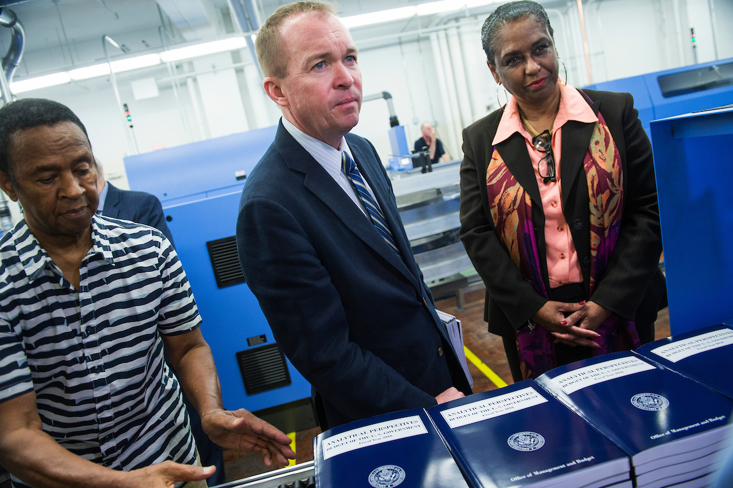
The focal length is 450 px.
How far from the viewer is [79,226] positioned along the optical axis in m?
1.01

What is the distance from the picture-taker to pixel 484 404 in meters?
0.79

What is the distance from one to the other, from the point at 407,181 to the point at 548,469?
3.52m

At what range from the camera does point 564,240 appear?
1.31 metres

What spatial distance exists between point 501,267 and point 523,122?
466 mm

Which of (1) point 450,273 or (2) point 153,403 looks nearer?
(2) point 153,403

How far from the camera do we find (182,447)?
3.74ft

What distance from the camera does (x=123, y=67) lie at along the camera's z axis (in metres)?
7.54

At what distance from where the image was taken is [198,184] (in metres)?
4.41

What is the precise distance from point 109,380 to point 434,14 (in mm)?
10326

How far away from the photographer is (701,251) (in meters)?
0.99

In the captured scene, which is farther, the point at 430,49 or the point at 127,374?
the point at 430,49

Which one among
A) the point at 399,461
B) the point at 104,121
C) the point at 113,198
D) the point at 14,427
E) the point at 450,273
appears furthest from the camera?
the point at 104,121

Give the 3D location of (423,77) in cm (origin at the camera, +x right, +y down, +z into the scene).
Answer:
(133, -394, 1056)

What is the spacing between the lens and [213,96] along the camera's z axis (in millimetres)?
9188

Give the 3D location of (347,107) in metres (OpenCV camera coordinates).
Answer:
(-0.05, -0.33, 1.09)

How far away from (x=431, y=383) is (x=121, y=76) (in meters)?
10.5

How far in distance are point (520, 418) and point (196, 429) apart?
205cm

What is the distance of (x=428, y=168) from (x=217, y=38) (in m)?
4.36

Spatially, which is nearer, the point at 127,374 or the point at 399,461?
the point at 399,461

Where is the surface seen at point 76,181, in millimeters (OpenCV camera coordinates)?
(-638, -138, 983)

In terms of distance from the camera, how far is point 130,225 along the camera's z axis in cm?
116

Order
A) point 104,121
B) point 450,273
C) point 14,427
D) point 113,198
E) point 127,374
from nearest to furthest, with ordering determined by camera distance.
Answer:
point 14,427 < point 127,374 < point 113,198 < point 450,273 < point 104,121
